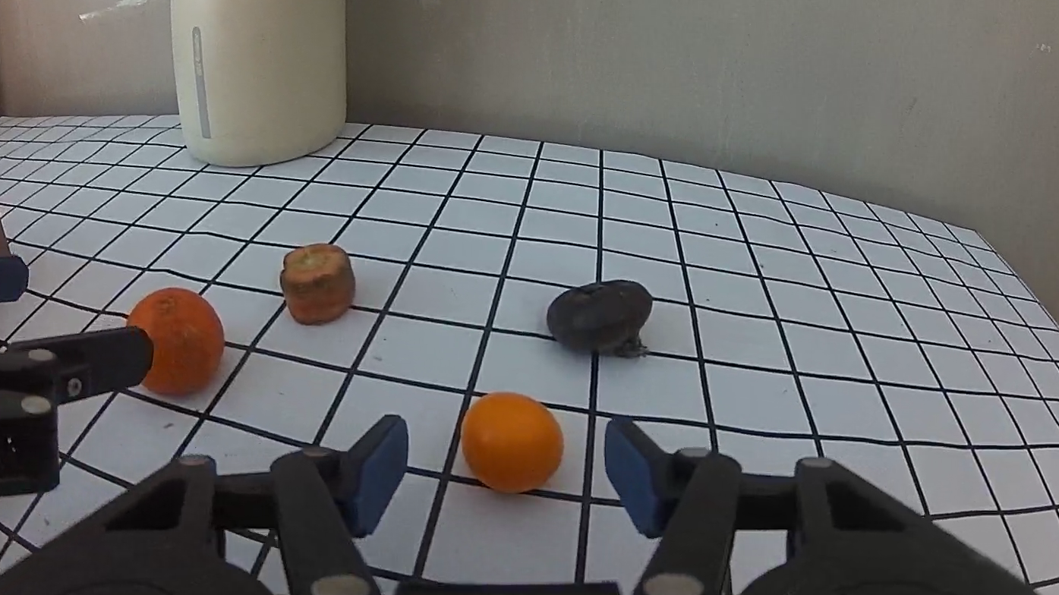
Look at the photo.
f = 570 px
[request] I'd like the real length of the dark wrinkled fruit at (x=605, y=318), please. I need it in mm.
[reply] approx. 40 millimeters
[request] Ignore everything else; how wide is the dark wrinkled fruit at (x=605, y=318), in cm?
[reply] approx. 2.8 centimeters
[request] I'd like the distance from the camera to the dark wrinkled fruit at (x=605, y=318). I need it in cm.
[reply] approx. 22.0 centimeters
